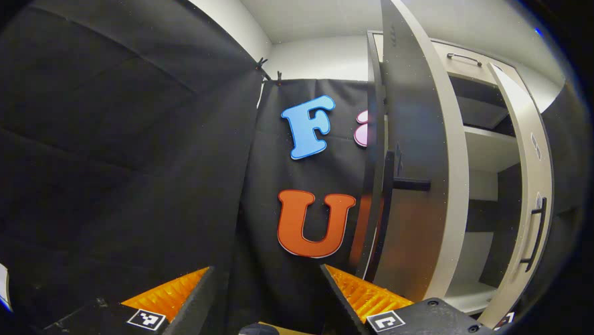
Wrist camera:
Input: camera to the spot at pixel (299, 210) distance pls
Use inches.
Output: approx. 32.5 in
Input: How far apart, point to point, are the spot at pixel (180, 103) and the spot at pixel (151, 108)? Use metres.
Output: approx. 0.108 m
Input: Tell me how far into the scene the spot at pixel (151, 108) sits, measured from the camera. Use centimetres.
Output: approx. 46.1 cm
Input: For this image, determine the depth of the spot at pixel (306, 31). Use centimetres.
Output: approx. 161.0 cm
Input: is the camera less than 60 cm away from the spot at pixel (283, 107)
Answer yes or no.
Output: no
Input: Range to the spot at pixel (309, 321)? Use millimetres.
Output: approx. 692 mm
